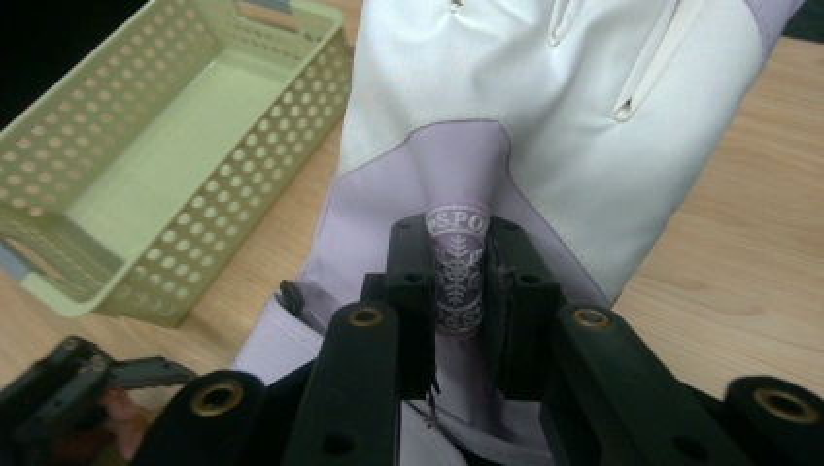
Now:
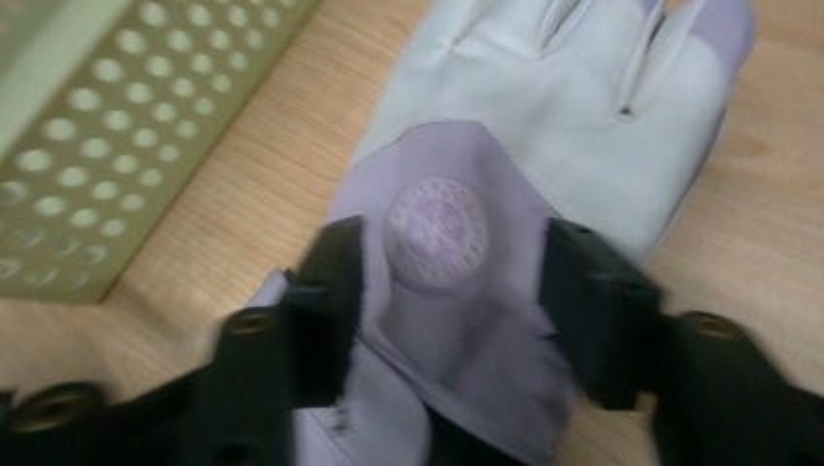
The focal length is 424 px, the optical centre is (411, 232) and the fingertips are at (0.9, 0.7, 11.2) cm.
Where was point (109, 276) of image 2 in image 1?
[184, 310]
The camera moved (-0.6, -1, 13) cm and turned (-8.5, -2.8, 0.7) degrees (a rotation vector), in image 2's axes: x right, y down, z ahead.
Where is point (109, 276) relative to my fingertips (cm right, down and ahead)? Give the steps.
In image 1: (184, 310)
Lens distortion: small
Corrected for the turn = (184, 310) rotated by (8.5, 2.8, -0.7) degrees = (214, 248)
Disparity in x = 214 − 109 = 105 px
Pixels from centre = 214 − 411 = -197 px
Depth = (focal length × move right − pixels from centre × move ahead) ÷ disparity = (424 × (-0.6) − (-197) × 13) ÷ 105 = (-254.4 − (-2561)) ÷ 105 = 2306.6 ÷ 105 = 22.0 cm
Right of the camera = (x − centre x) × depth ÷ focal length = (109 − 411) × 22.0 ÷ 424 = -15.7 cm
Down from the camera = (y − centre y) × depth ÷ focal length = (276 − 232) × 22.0 ÷ 424 = 2.3 cm
Offset = (right, down, depth) − fingertips = (-15.7, 2.3, 22.0) − (0.9, 0.7, 11.2) = (-16.6, 1.6, 10.8) cm
Between the fingers? no
